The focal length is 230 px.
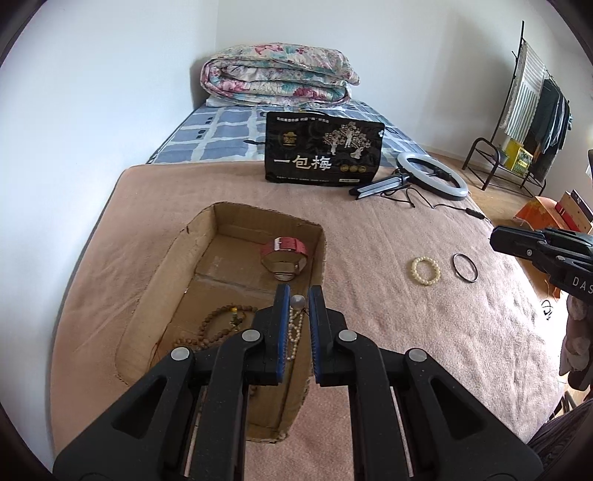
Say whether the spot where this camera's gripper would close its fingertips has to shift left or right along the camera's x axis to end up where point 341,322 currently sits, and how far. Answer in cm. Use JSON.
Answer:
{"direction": "right", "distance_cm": 1.9}

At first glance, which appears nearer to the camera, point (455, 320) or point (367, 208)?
point (455, 320)

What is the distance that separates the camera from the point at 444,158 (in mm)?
1706

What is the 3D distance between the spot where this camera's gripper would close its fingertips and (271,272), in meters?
0.175

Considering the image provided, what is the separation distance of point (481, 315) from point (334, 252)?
0.954ft

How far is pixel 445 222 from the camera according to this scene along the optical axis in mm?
450

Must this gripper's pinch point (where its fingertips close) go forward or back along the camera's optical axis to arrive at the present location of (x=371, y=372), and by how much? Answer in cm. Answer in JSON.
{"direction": "back", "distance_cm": 7.1}

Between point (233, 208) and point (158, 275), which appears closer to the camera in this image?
point (158, 275)

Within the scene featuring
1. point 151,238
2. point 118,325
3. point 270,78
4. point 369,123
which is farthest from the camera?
point 270,78

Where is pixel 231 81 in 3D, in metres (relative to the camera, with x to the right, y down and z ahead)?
(-0.294, -0.672, 0.825)

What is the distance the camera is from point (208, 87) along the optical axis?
2.646 ft

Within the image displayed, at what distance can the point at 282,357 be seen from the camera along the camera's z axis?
0.239 ft

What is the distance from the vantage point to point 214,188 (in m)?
0.430

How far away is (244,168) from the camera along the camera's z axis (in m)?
0.488

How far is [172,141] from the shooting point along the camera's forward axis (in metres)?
0.625

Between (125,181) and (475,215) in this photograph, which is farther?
(475,215)

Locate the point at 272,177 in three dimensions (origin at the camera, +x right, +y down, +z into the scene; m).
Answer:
(-0.051, -0.116, 0.465)

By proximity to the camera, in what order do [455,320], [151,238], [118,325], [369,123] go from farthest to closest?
[369,123], [151,238], [455,320], [118,325]

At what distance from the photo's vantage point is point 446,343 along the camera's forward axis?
0.247 m

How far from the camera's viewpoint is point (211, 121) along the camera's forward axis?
769 mm

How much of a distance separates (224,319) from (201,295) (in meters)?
0.046

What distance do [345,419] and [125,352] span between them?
0.776 feet

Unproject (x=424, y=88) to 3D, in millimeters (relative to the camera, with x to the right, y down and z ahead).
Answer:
(1002, -1140, 1323)

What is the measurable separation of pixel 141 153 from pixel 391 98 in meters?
1.663

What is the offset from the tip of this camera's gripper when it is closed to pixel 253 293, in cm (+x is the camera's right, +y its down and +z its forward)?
(-5.5, 4.2, 14.7)

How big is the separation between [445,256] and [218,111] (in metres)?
0.986

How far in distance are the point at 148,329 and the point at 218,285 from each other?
0.109 metres
